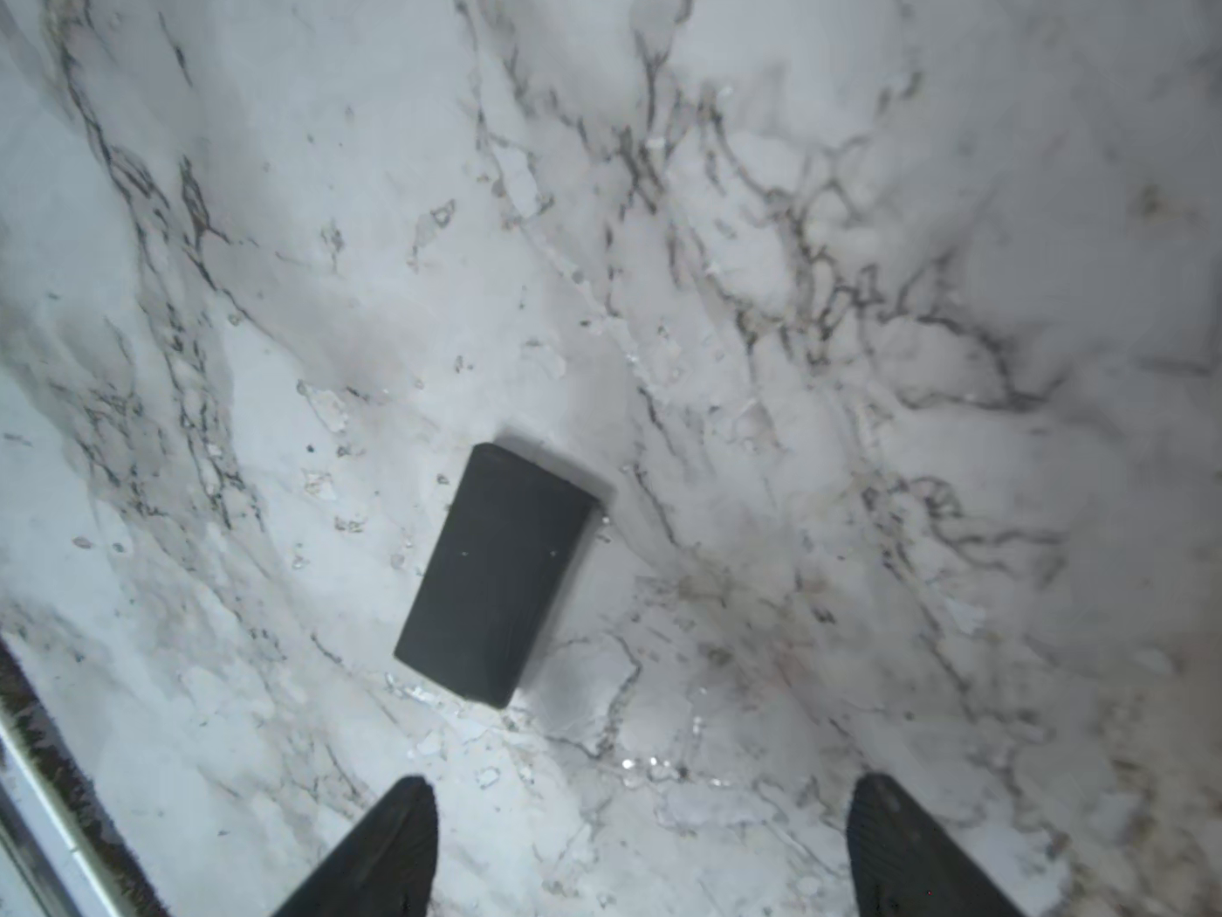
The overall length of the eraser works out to 5 cm.
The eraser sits 11 cm from the camera.
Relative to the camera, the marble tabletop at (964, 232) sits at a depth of 10 cm.
